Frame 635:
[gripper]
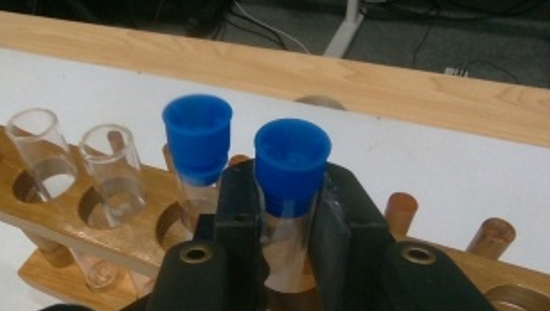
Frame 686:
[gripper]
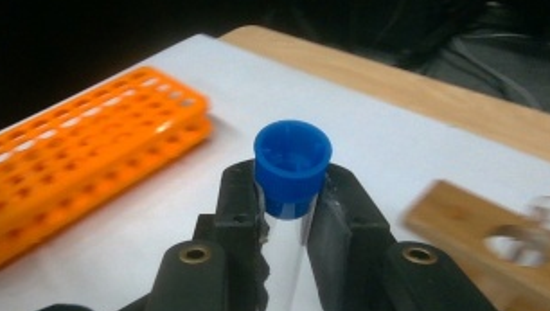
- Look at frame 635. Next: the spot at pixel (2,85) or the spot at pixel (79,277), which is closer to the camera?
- The spot at pixel (79,277).
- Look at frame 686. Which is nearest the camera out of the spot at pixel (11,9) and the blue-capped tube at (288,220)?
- The blue-capped tube at (288,220).
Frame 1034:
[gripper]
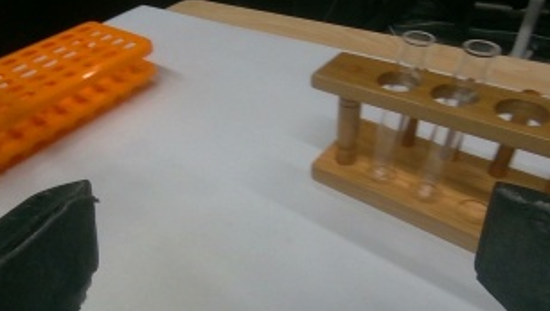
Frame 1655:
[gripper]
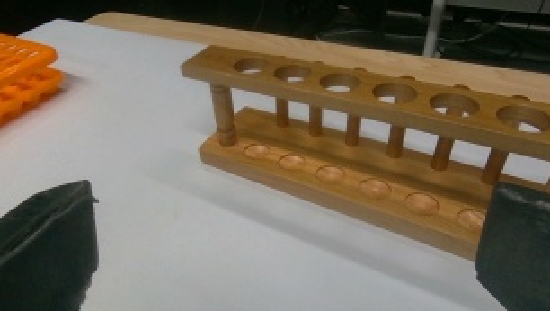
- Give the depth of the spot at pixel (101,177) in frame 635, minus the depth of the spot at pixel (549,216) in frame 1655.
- 36 millimetres.
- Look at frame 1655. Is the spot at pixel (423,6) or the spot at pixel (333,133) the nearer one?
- The spot at pixel (333,133).
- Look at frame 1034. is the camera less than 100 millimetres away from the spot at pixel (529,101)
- No.
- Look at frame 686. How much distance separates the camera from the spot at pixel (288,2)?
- 1564 millimetres.
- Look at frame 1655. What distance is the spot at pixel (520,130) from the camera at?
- 183 millimetres.
